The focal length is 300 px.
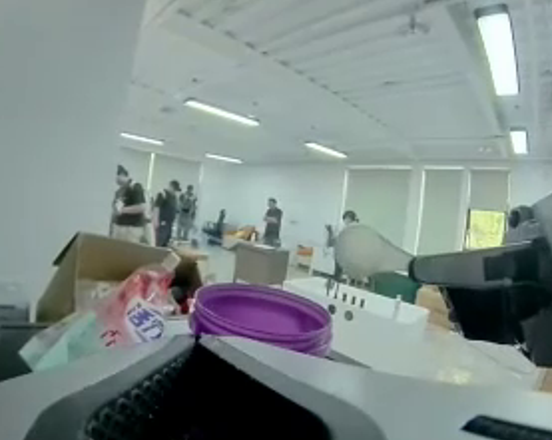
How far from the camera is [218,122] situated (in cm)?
447.8

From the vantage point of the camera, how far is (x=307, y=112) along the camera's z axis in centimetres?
413.7

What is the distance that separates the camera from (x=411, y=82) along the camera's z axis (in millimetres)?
2983

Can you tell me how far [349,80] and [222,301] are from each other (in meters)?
3.305

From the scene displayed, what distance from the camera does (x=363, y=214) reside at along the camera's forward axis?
5.558 m

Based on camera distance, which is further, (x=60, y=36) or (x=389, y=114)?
(x=389, y=114)

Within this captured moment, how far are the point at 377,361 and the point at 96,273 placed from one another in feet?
8.464

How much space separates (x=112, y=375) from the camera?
7.5 cm

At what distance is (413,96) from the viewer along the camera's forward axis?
3281mm

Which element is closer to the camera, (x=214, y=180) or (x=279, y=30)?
(x=279, y=30)

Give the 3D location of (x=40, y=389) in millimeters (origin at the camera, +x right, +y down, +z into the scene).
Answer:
(-58, 47, 59)

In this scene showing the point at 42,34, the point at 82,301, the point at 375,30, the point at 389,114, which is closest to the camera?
the point at 82,301

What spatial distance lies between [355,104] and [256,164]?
2310mm

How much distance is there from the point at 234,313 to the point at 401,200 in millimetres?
5385

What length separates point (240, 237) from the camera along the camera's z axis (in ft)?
17.095

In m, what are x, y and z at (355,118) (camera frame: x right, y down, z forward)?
(1.163, -1.401, 4.203)

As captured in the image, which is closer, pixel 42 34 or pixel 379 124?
pixel 42 34

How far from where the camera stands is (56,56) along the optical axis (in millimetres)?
988

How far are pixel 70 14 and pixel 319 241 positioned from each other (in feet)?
16.016

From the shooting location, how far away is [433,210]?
16.978ft

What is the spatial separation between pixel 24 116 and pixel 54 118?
0.451 feet

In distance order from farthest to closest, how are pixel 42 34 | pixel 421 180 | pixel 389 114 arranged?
pixel 421 180
pixel 389 114
pixel 42 34

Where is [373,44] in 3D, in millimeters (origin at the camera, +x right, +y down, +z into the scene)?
(901, -1458, 2382)
